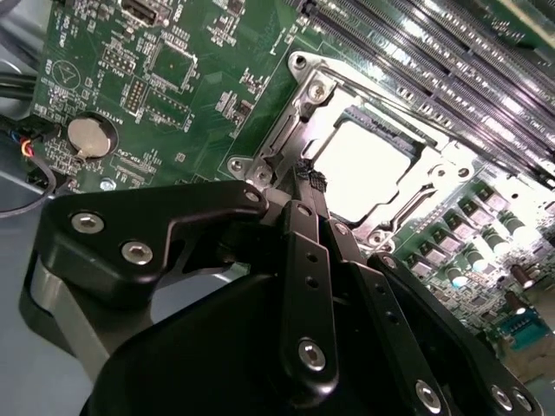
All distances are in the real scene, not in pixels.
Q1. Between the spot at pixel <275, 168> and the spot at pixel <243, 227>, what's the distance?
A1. 6.2 cm

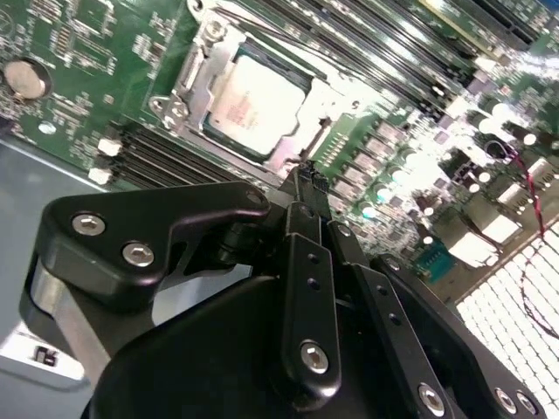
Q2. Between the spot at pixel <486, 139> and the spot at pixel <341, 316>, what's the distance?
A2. 16.2 cm

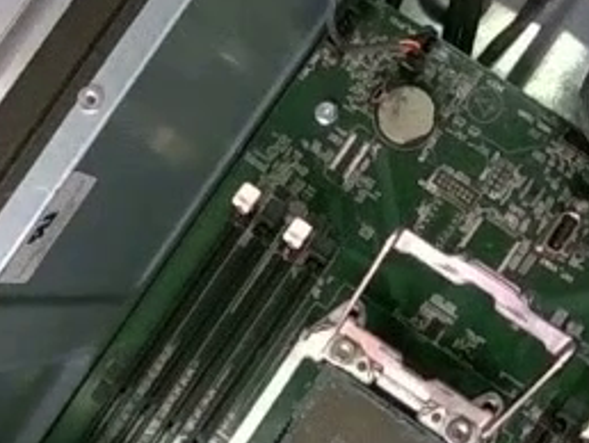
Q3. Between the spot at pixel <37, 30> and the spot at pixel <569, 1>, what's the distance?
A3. 20.2 cm

